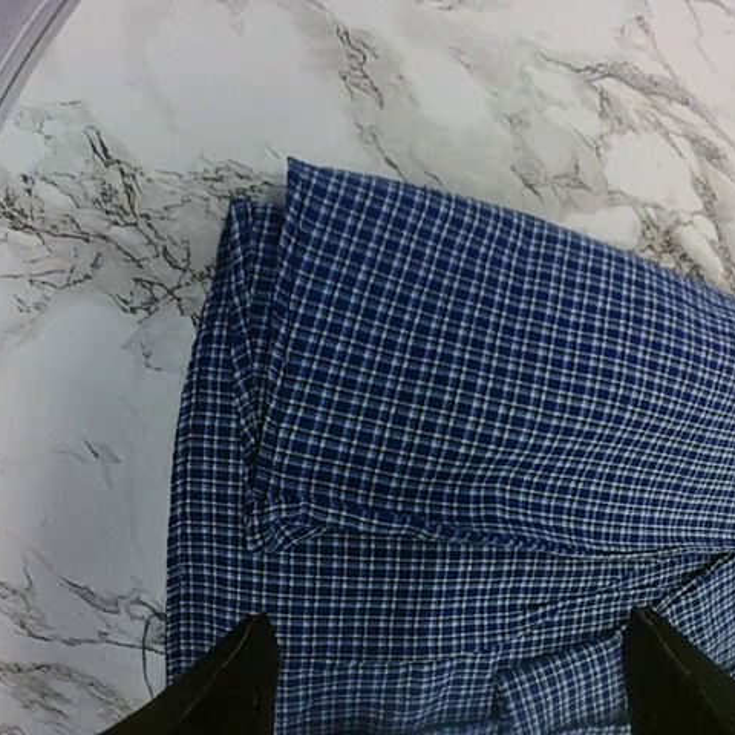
Along the gripper's axis, how far is the cloth located at (x=475, y=435) ahead of the jaws, in millimeters? Leave out the unit.
Answer:
73
am I lined up on the cloth located at (x=475, y=435) to within 20 millimeters
Write 1 for yes and 0 for no.
Answer:
1
